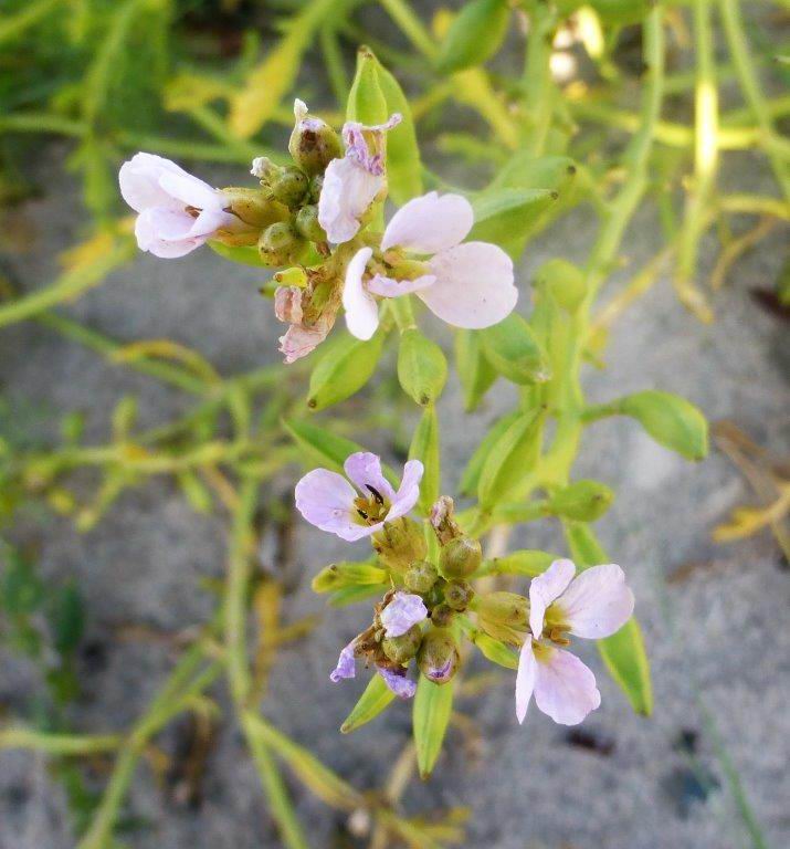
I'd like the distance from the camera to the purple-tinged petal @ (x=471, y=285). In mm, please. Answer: 100 millimeters
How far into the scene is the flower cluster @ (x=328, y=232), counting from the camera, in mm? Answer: 98 millimeters
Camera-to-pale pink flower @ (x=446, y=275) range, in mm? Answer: 100 millimeters
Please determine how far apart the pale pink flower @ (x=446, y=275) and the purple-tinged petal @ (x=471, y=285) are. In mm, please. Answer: 2 millimeters
